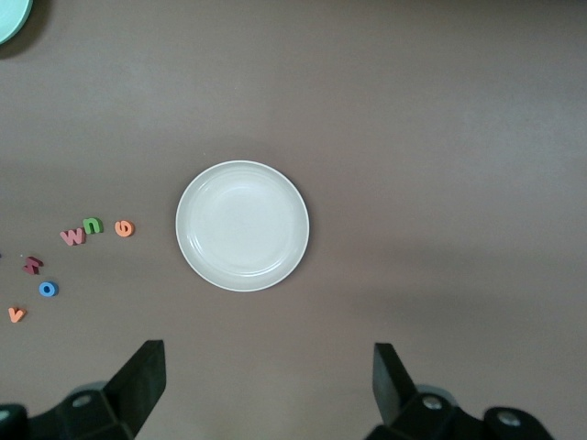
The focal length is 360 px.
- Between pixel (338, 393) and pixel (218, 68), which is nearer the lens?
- Pixel (218, 68).
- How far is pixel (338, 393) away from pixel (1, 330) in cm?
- 58 cm.
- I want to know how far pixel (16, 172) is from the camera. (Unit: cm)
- 54 cm.
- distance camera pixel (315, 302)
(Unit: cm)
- 57 cm.
